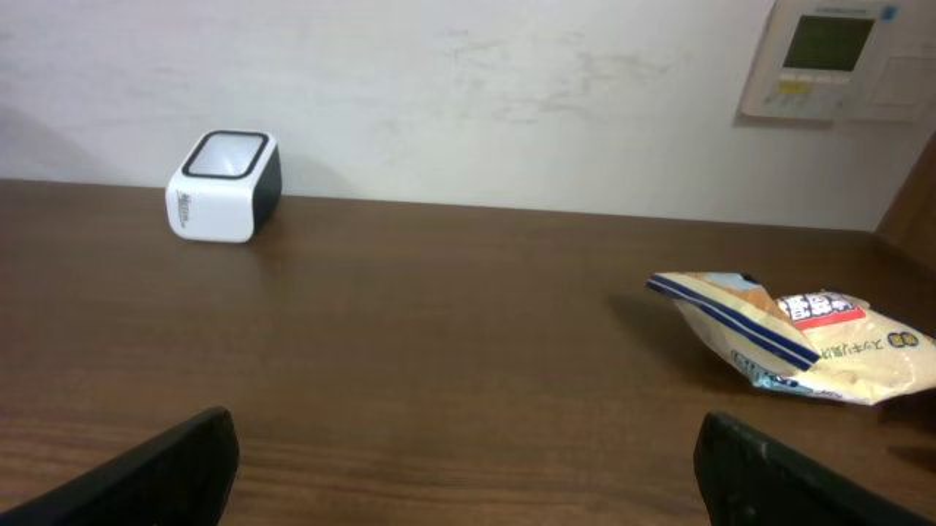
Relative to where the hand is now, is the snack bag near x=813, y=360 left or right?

Confirmed: right.

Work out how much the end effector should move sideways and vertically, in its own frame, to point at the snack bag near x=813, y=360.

Move 8.2in right and 3.9in down.

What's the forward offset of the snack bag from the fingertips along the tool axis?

Roughly 6.3in.

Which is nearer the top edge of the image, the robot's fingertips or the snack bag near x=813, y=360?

The snack bag near x=813, y=360 is closer to the top edge than the robot's fingertips.

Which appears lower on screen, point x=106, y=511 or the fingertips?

In the picture, point x=106, y=511 appears lower than the fingertips.

